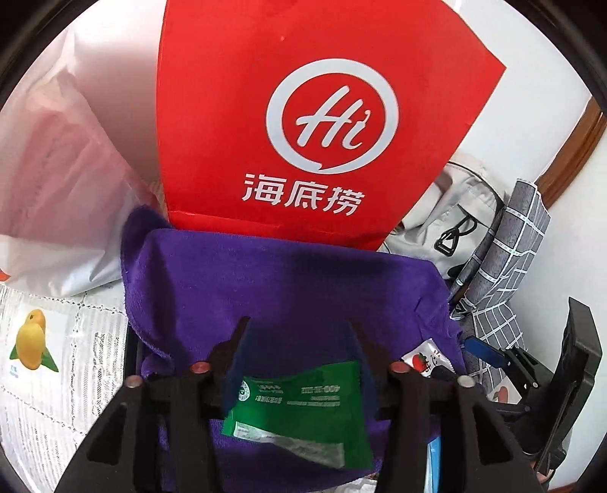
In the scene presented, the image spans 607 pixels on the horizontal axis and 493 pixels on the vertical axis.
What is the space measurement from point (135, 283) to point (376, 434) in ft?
0.817

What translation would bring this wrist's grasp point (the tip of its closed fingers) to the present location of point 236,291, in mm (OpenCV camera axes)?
(-56, -9, 74)

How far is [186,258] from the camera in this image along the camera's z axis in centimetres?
18.6

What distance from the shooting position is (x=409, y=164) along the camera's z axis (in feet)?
0.519

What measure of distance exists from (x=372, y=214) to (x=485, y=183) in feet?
0.501

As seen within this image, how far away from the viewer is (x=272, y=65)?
0.090 meters

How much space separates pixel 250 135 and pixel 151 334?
0.505ft

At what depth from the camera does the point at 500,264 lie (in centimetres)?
20.2

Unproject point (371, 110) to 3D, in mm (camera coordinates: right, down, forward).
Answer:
(45, -96, 118)

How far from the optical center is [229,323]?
190 mm

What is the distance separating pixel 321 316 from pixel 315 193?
116mm

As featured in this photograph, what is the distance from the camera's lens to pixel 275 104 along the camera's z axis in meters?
0.112

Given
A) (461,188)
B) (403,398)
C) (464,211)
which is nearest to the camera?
(403,398)

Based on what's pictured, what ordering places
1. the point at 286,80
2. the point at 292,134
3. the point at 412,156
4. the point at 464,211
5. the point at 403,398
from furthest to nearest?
the point at 464,211
the point at 412,156
the point at 292,134
the point at 286,80
the point at 403,398

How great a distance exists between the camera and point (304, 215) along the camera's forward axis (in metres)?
0.195

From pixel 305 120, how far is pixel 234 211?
94 millimetres

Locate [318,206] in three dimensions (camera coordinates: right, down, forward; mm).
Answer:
(15, -47, 188)

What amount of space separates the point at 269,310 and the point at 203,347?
0.226 feet

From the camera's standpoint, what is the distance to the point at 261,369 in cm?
17.8

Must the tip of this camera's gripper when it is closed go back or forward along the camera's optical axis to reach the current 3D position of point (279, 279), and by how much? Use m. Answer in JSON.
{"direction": "forward", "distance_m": 0.090}

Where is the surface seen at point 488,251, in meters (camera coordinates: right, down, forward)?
(0.232, -0.015, 0.218)

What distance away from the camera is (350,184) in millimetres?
171

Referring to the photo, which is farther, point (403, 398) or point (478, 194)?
point (478, 194)

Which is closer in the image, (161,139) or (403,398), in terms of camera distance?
(403,398)

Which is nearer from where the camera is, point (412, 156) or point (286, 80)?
point (286, 80)

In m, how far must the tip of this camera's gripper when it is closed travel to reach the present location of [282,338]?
0.077

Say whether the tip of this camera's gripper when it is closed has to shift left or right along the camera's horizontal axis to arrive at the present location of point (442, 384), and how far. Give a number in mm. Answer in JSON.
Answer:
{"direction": "right", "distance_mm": 52}
